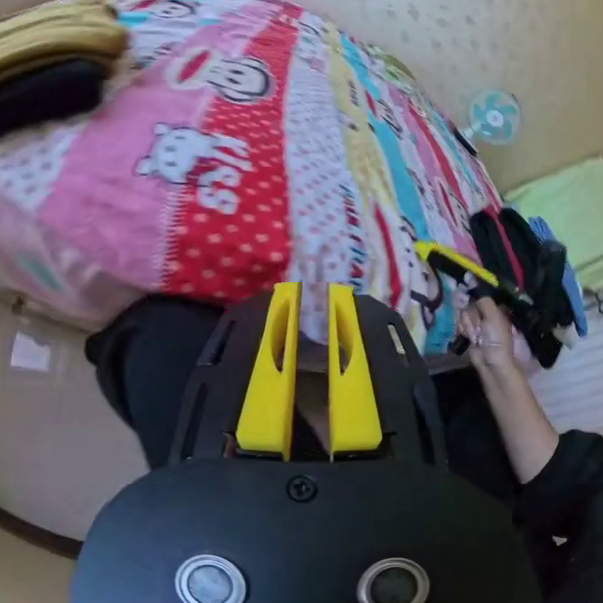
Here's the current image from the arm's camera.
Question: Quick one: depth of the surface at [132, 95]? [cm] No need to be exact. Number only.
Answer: 19

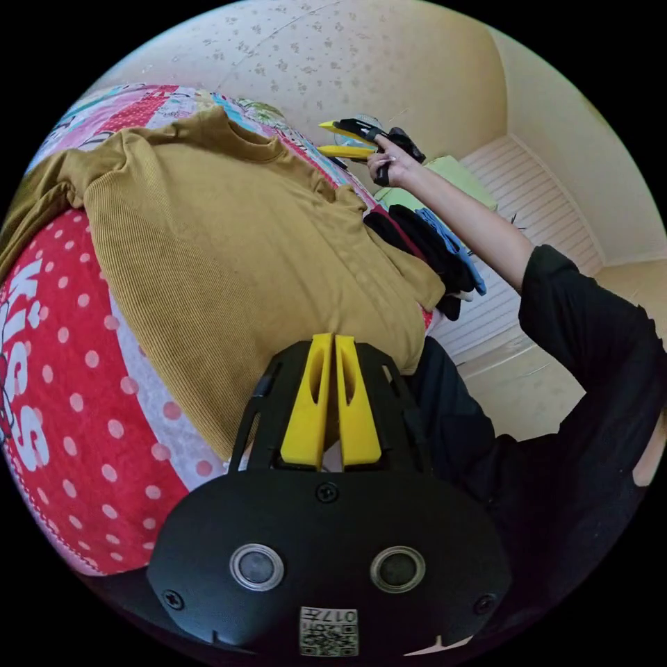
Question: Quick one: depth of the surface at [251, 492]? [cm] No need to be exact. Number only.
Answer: 4

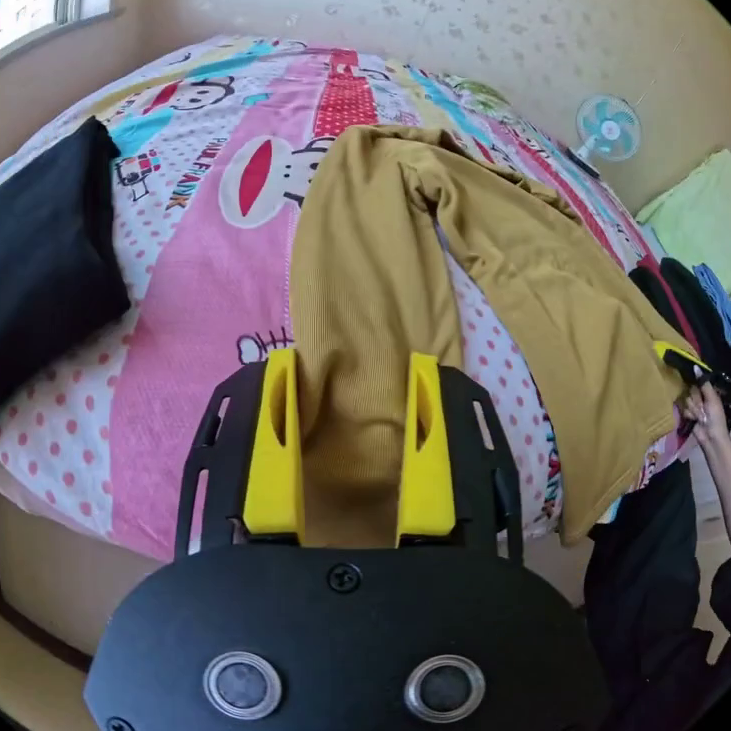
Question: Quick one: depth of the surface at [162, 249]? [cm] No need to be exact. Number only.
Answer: 20

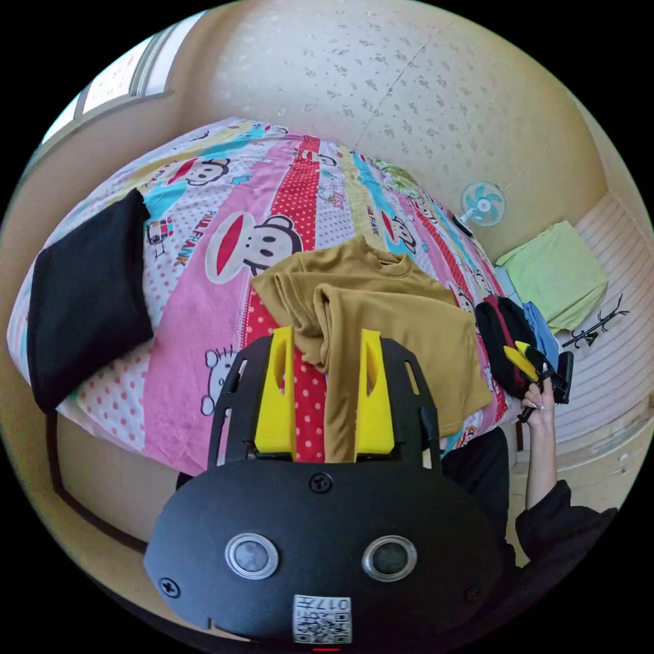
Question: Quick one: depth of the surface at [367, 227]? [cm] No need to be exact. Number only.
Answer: 48

